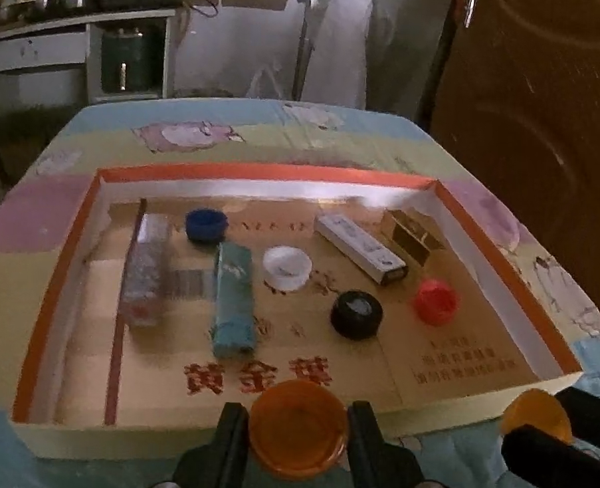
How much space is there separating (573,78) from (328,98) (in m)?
0.96

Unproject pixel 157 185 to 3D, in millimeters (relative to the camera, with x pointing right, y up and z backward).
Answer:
(-115, 50, -317)

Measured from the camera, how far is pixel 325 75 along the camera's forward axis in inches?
55.42

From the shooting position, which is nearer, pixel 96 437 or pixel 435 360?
pixel 96 437

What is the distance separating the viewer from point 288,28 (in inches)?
74.07

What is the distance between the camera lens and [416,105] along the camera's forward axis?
4.258ft

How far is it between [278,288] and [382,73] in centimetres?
162.4

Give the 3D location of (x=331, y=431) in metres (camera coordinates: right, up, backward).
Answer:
(0.009, -0.053, -0.107)

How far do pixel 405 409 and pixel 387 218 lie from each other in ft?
0.62

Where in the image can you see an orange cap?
(298, 429)

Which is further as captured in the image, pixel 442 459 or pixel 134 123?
pixel 134 123

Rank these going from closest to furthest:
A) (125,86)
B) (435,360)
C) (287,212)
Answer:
(435,360)
(287,212)
(125,86)

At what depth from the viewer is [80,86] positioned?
1.58 metres

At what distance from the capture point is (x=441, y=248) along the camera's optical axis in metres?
0.29

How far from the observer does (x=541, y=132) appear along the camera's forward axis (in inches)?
27.45

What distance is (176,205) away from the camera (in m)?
0.32

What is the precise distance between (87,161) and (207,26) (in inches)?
67.55

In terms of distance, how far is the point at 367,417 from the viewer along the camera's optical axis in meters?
0.10
